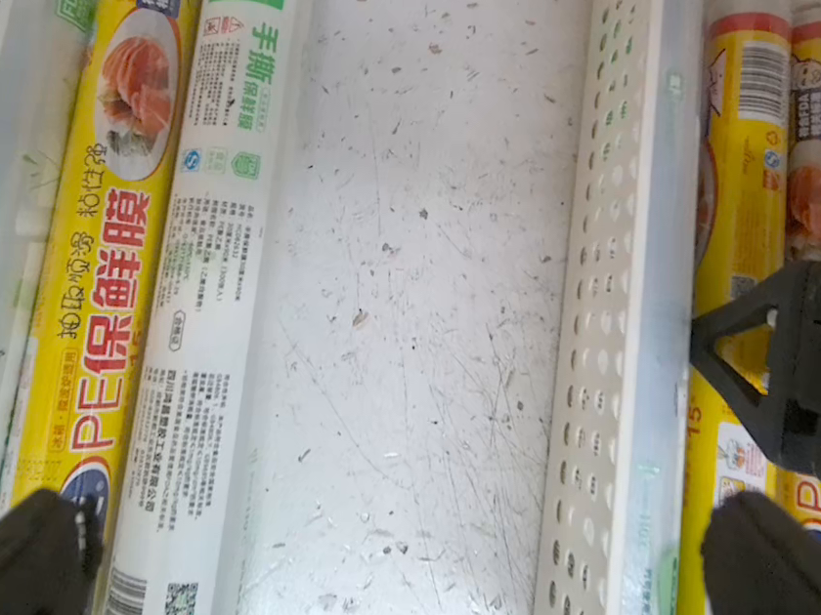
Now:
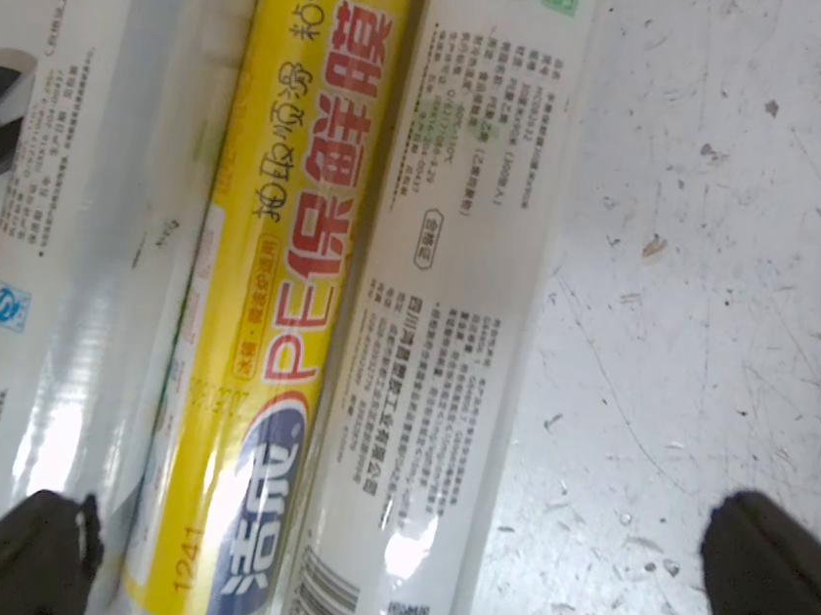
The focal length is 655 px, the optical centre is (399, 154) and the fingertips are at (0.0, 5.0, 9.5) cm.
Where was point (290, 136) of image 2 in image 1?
[81, 280]
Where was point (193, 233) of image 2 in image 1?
[16, 359]
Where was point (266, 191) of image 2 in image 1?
[66, 319]
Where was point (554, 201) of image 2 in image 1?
[259, 293]
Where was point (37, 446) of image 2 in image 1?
out of view
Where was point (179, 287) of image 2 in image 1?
[7, 399]
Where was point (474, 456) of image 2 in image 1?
[221, 470]
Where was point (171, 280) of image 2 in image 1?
[0, 394]
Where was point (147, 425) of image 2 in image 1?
out of view
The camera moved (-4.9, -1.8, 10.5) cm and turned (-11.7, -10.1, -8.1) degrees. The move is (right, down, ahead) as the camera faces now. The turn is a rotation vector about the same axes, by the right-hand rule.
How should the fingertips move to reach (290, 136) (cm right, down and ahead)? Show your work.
In image 1: (81, 280)
Lens distortion: small
Without the rotation = (81, 280) rotated by (11.7, 10.1, 8.1) degrees = (212, 107)
Shift in x = 212 - 290 = -78 px
Pixels from centre = 212 - 399 = -187 px
Depth = (focal length · move right - pixels from centre · move ahead) / shift = (655 · (-4.9) - (-187) · 10.5) / (-78) = (-3209.5 - (-1963.5)) / (-78) = -1246 / (-78) = 16.0 cm
Right of the camera = (x - centre x) · depth / focal length = (290 - 399) · 16.0 / 655 = -2.7 cm
Down from the camera = (y - centre y) · depth / focal length = (136 - 154) · 16.0 / 655 = -0.4 cm
From the fingertips = (right, down, depth) - fingertips = (-2.7, -0.4, 16.0) - (0.0, 5.0, 9.5) = (-2.7, -5.4, 6.5) cm
Is that point where the fingertips would close? no
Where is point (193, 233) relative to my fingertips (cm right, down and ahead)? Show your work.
In image 1: (16, 359)
Lens distortion: small, but non-square pixels can throw off triangulation
Depth ≈ 16.5 cm
Right of the camera = (x - centre x) · depth / focal length = (193 - 399) · 16.5 / 655 = -5.2 cm
Down from the camera = (y - centre y) · depth / focal length = (233 - 154) · 16.5 / 655 = 2.0 cm
From the fingertips = (right, down, depth) - fingertips = (-5.2, 2.0, 16.5) - (0.0, 5.0, 9.5) = (-5.2, -3.0, 7.0) cm
Is that point where the fingertips would close? no
